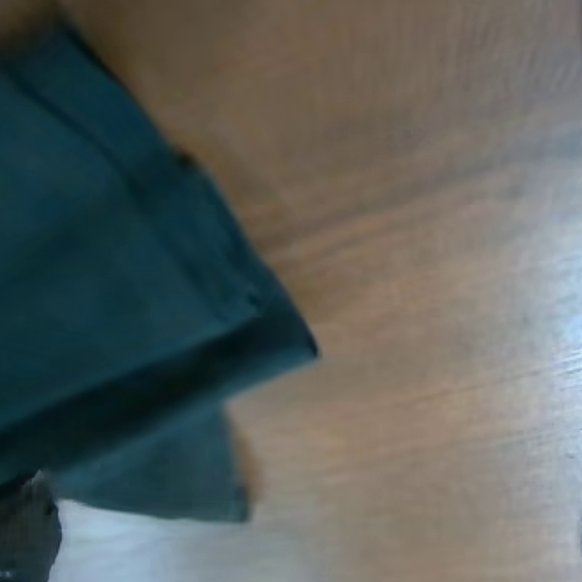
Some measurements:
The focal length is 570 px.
Query: Which direction and how far sideways to align the fingertips with the black garment at (x=27, y=305)? Tell me briefly.
Result: About 0.119m left.
Query: find the forward offset of the black garment at (x=27, y=305) from the fingertips along the approach axis
Tell me briefly.
Result: 0.134m from the fingertips.
